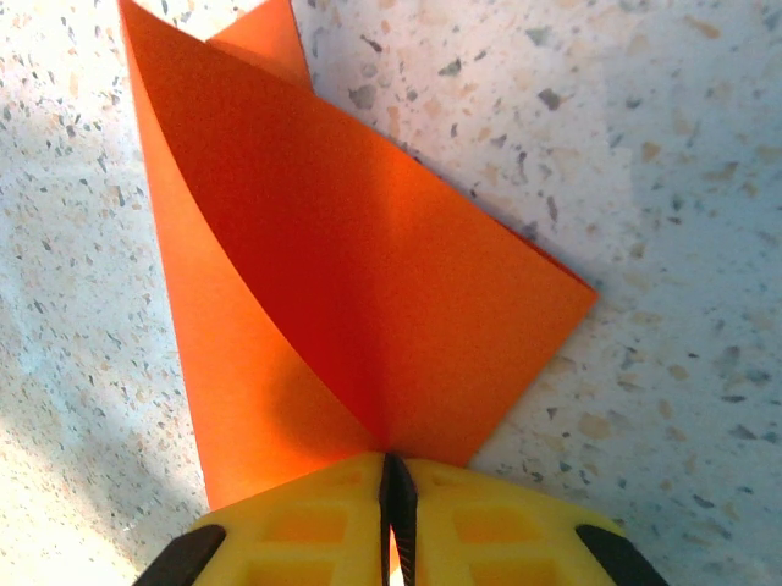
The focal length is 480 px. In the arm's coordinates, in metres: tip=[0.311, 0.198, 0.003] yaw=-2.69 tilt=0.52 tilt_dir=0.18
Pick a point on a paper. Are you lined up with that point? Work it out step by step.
Paper: at (357, 311)
Going straight down, the gripper lands at: (399, 475)
Error right in the picture ≈ -0.006 m
Error up in the picture ≈ 0.034 m
Picture right, in the arm's axes = (cos(yaw), sin(yaw)) = (cos(-2.69), sin(-2.69)) = (-0.900, -0.436)
Picture up, in the arm's axes = (-sin(yaw), cos(yaw)) = (0.436, -0.900)
Move = error right · picture right + error up · picture up = -0.006 · (-0.900, -0.436) + 0.034 · (0.436, -0.900) = (0.020, -0.028) m
Goal = tip + move = (0.311, 0.198) + (0.020, -0.028) = (0.331, 0.170) m
Length of the move = √(0.020² + (-0.028)²) = 0.034 m
Lined up (within 0.02 m)? 0.034 ≥ 0.02, so no
